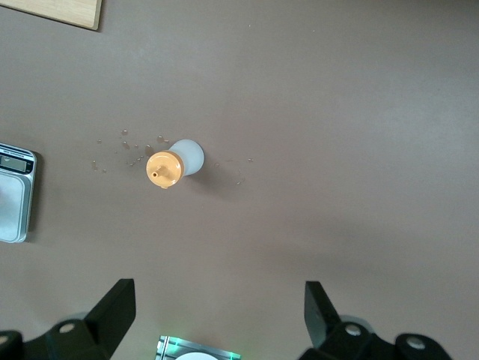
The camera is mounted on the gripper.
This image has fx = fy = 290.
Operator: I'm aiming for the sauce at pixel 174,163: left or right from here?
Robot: Left
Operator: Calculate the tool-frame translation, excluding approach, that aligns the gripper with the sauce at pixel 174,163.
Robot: Left by 8.5 cm; up by 5.4 cm
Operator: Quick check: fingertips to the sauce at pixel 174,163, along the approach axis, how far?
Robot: 27.3 cm
